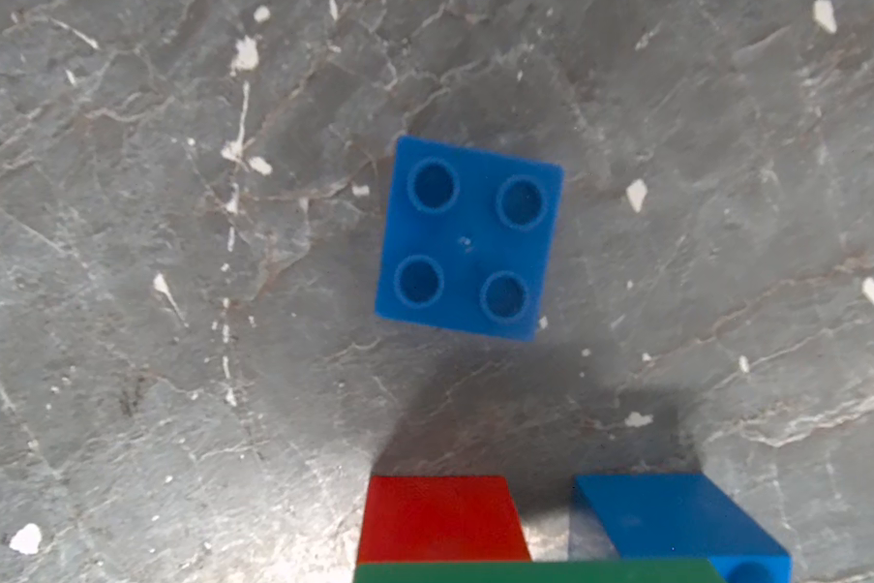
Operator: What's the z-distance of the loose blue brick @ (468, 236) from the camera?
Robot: Looks like 12.2 centimetres.
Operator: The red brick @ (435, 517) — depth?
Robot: That's 13.0 centimetres.
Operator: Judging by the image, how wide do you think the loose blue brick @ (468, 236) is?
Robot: Close to 3.1 centimetres.
